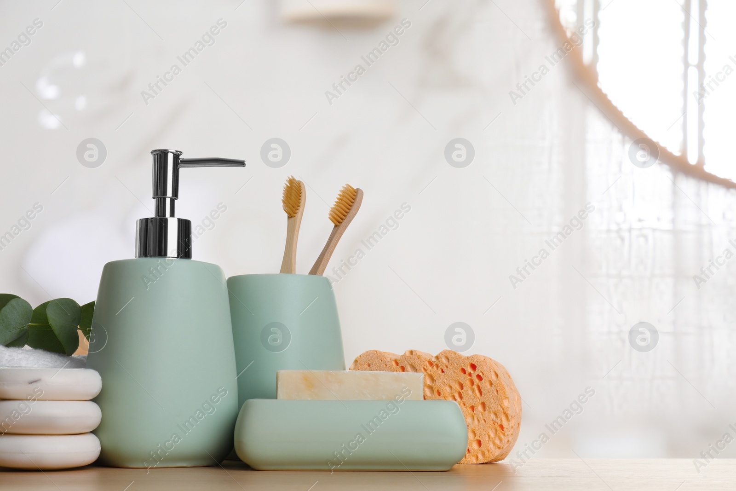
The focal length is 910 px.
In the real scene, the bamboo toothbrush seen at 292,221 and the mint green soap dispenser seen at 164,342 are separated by 14cm, point to point.
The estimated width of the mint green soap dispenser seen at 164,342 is 8cm.
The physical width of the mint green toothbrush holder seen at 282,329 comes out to 8cm.
